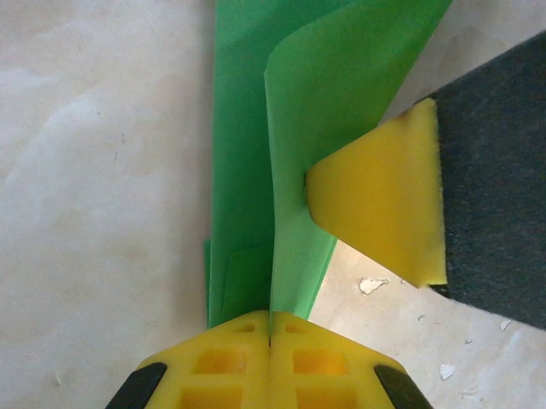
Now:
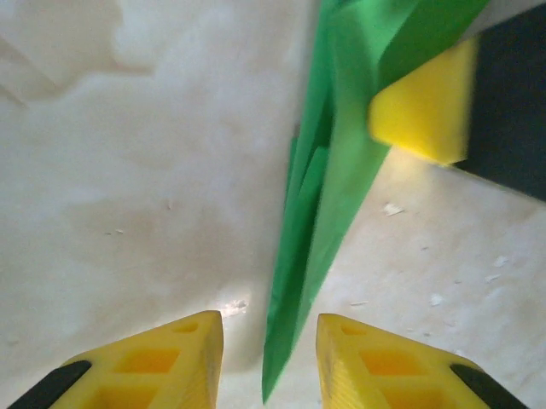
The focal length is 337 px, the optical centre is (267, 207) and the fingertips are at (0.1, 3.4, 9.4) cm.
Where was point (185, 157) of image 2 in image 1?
[67, 309]
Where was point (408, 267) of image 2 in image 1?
[406, 345]
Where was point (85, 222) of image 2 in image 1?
out of view
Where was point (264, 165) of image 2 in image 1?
[185, 286]
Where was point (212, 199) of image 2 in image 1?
[120, 351]
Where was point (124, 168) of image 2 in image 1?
out of view
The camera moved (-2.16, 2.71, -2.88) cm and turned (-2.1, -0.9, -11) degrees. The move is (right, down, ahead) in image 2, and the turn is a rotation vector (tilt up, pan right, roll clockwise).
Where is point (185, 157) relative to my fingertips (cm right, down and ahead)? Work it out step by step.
Same point in image 1: (67, 309)
Lens distortion: small
Without the rotation = (67, 309) rotated by (2.1, 0.9, 11) degrees = (61, 256)
Shift in x = 61 - 185 = -124 px
Pixels from centre = 61 - 267 = -206 px
Depth = (focal length * move right - pixels from centre * move ahead) / shift = (337 * (-2.16) - (-206) * (-2.88)) / (-124) = (-727.92 - 593.28) / (-124) = -1321.2 / (-124) = 10.7 cm
Right of the camera = (x - centre x) * depth / focal length = (185 - 267) * 10.7 / 337 = -2.6 cm
Down from the camera = (y - centre y) * depth / focal length = (157 - 207) * 10.7 / 337 = -1.6 cm
From the fingertips = (right, down, depth) - fingertips = (-2.6, -1.6, 10.7) - (0.1, 3.4, 9.4) = (-2.7, -5.0, 1.3) cm
Would closing now pinch that exact spot? no
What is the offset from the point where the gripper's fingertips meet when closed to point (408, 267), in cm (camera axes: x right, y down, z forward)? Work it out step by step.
Same point in image 1: (406, 345)
Lens distortion: small
Without the rotation = (406, 345) rotated by (2.1, 0.9, 11) degrees = (382, 356)
Shift in y = 356 - 267 = 89 px
Pixels from centre = 356 - 207 = 149 px
Depth = (focal length * move down - pixels from centre * move ahead) / shift = (337 * 2.71 - 149 * (-2.88)) / 89 = (913.27 - (-429.12)) / 89 = 1342.39 / 89 = 15.1 cm
Right of the camera = (x - centre x) * depth / focal length = (408 - 267) * 15.1 / 337 = 6.3 cm
Down from the camera = (y - centre y) * depth / focal length = (267 - 207) * 15.1 / 337 = 2.7 cm
From the fingertips = (right, down, depth) - fingertips = (6.3, 2.7, 15.1) - (0.1, 3.4, 9.4) = (6.2, -0.7, 5.7) cm
Would closing now pinch that exact spot? no
